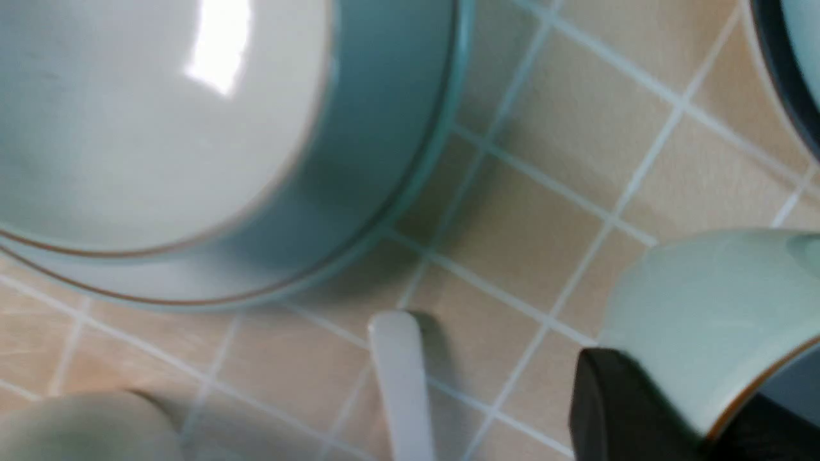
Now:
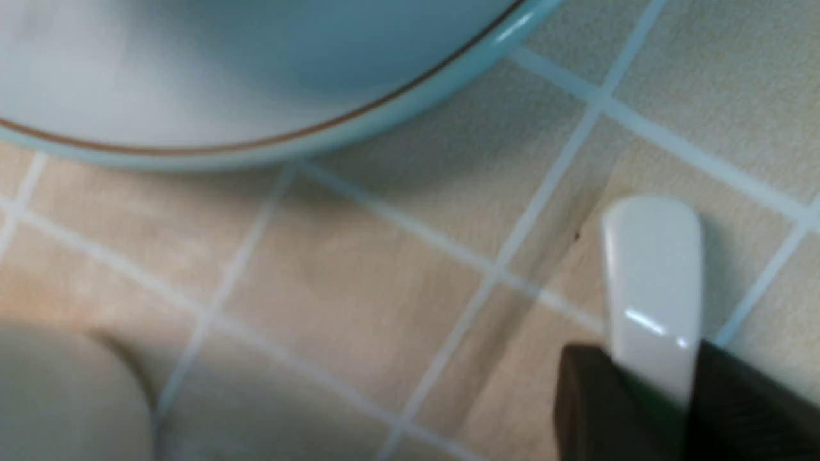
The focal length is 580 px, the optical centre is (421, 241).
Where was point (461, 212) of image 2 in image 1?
[358, 317]
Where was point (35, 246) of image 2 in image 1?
[96, 340]
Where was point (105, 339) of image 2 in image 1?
[144, 393]
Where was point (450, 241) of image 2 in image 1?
[352, 334]
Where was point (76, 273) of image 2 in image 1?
[123, 355]
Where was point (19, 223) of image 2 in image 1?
[84, 324]
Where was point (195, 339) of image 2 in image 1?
[201, 394]
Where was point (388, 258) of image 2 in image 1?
[315, 344]
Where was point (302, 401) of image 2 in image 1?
[268, 427]
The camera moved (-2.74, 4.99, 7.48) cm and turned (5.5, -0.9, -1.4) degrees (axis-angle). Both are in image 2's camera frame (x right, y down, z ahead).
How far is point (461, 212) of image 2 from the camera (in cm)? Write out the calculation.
Match in image 1: (358, 317)
Lens distortion: small
With the camera's turn undone = (358, 317) rotated by (-5.5, 0.9, 1.4) degrees = (364, 373)
Disparity in y = 373 - 212 = 161 px
Pixels from centre = 373 - 241 = 132 px
Depth = (focal length * move down - pixels from centre * move ahead) / disparity = (580 * 4.99 - 132 * 7.48) / 161 = (2894.2 - 987.36) / 161 = 1906.84 / 161 = 11.8 cm
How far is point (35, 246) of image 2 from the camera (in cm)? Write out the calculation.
Match in image 1: (96, 340)
Lens distortion: small
With the camera's turn undone = (96, 340) rotated by (-5.5, 0.9, 1.4) degrees = (98, 389)
Disparity in y = 389 - 246 = 143 px
Pixels from centre = 389 - 241 = 148 px
Depth = (focal length * move down - pixels from centre * move ahead) / disparity = (580 * 4.99 - 148 * 7.48) / 143 = (2894.2 - 1107.04) / 143 = 1787.16 / 143 = 12.5 cm
